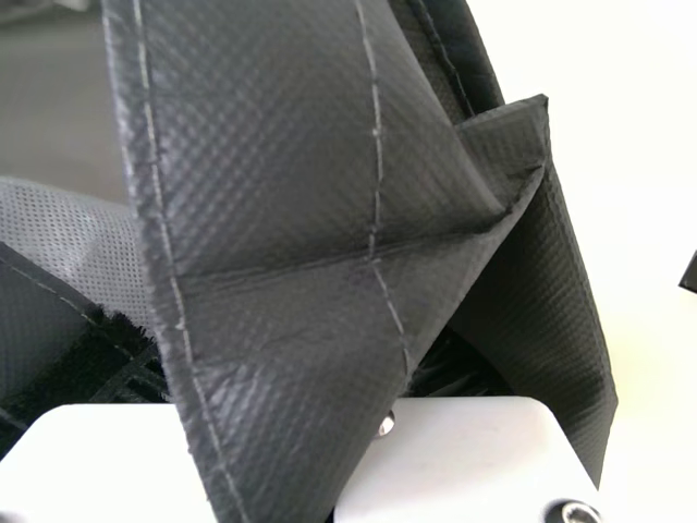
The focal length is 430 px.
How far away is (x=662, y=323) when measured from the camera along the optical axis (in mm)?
297

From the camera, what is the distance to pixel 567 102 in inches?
10.88

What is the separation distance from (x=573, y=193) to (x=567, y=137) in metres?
0.05

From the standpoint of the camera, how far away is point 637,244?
1.025 feet

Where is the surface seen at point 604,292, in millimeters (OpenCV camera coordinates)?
(193, 24, 321)

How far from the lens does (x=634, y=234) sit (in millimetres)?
309

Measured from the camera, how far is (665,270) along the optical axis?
1.019 feet

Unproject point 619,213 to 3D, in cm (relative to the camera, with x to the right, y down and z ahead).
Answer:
(19.4, -3.4, 30.5)

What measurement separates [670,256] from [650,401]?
0.10 m

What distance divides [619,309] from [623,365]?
0.04 meters

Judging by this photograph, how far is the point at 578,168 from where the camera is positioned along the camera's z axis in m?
0.30

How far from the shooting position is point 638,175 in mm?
274

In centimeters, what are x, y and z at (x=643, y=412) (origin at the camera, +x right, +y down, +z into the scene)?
(18.7, 9.6, 26.9)

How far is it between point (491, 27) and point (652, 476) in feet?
0.96

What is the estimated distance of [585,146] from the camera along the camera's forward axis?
28.8 cm

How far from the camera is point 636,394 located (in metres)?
0.28
